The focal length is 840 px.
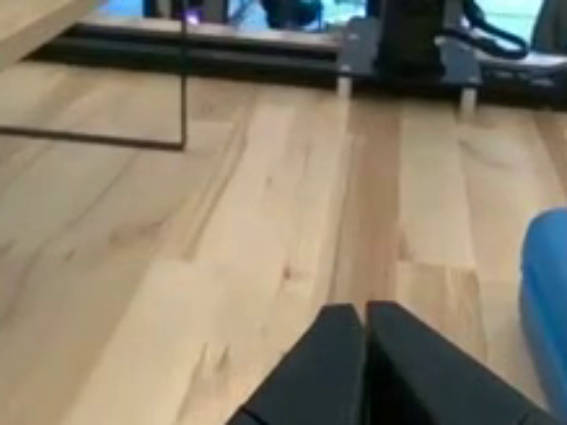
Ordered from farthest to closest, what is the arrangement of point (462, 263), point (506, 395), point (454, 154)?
1. point (454, 154)
2. point (462, 263)
3. point (506, 395)

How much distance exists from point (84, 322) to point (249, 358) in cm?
8.3

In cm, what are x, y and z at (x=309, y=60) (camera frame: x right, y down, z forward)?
(2.3, -13.7, 76.0)

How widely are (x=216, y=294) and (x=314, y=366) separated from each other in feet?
1.146

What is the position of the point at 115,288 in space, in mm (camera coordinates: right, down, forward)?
(-86, 39, 429)

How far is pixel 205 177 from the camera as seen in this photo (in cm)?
55.7

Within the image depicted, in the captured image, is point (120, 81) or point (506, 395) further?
point (120, 81)

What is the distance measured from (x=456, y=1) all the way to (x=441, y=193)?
230 millimetres

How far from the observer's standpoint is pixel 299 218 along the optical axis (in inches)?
20.11

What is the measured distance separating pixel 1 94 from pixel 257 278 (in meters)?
0.340

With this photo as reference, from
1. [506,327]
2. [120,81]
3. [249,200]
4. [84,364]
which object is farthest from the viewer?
[120,81]

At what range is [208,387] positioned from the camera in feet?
1.194

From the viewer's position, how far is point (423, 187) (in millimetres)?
565

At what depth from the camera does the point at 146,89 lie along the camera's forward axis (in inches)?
27.79

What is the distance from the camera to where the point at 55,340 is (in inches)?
15.23

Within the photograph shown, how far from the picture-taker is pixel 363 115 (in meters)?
0.687

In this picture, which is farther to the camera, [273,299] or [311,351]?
[273,299]

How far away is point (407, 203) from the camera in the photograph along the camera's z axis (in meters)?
0.543

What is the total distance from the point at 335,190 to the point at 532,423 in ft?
1.582

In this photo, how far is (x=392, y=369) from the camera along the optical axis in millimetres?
87

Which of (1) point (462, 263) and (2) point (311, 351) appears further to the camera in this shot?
(1) point (462, 263)

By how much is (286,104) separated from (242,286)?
28.8cm

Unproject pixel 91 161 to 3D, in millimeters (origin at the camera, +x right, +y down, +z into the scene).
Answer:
(-130, -34, 567)
